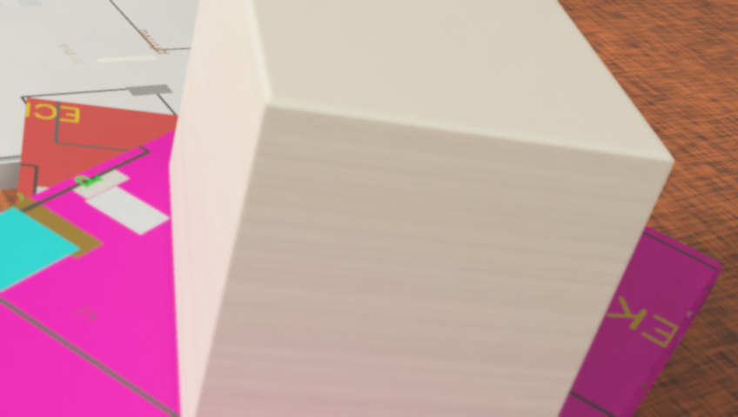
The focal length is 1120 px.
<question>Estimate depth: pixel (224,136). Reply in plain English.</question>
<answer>Pixel (224,136) has a depth from the camera of 17.5 centimetres.</answer>
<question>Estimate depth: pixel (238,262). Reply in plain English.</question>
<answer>Pixel (238,262) has a depth from the camera of 15.8 centimetres.</answer>
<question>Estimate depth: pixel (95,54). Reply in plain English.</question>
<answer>Pixel (95,54) has a depth from the camera of 36.1 centimetres.</answer>
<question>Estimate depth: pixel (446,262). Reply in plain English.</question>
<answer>Pixel (446,262) has a depth from the camera of 16.4 centimetres.</answer>
